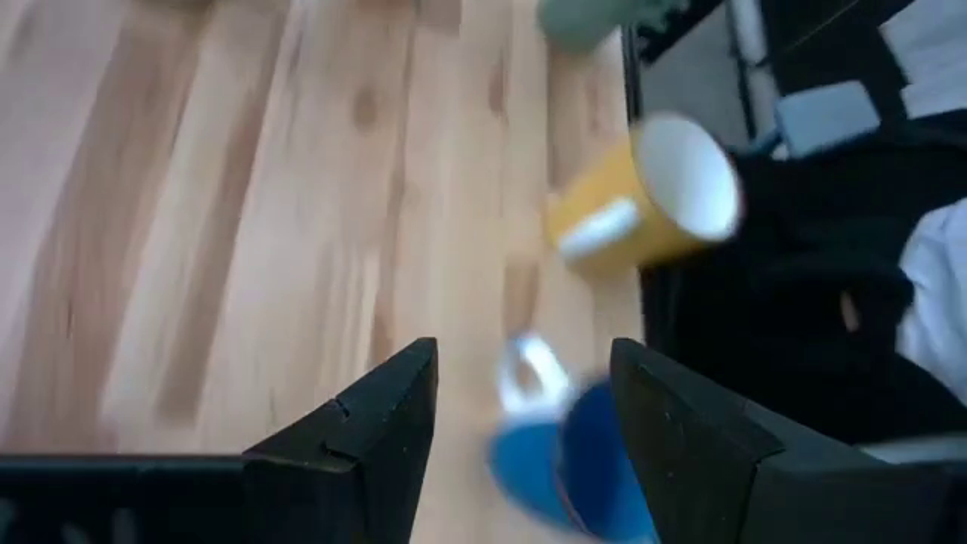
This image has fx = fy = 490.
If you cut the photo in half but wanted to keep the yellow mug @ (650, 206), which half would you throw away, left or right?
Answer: left
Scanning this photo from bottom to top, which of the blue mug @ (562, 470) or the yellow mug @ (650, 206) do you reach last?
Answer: the yellow mug
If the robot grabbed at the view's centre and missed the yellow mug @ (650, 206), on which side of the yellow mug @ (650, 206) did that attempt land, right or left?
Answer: left
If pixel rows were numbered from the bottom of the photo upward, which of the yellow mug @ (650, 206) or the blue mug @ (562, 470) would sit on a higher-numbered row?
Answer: the yellow mug
